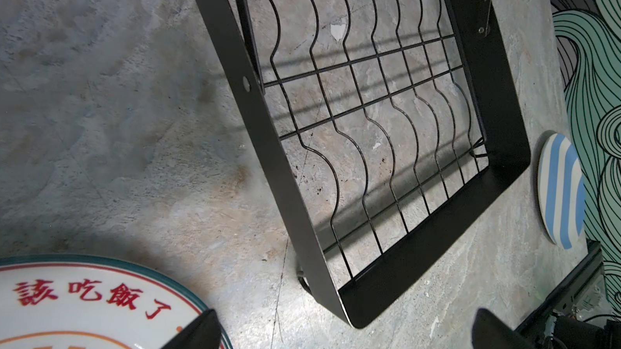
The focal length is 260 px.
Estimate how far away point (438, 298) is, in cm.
30.3
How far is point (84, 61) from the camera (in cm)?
15.4
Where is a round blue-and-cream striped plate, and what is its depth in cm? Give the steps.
Pixel: (560, 172)
Endpoints: (561, 134), (561, 245)
Apparent span = 245 - 134 = 111 px
Physical span: about 19.6 cm
Distance from the camera = focal length * physical span / apparent span = 260 * 19.6 / 111 = 45.9 cm
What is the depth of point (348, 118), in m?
0.241
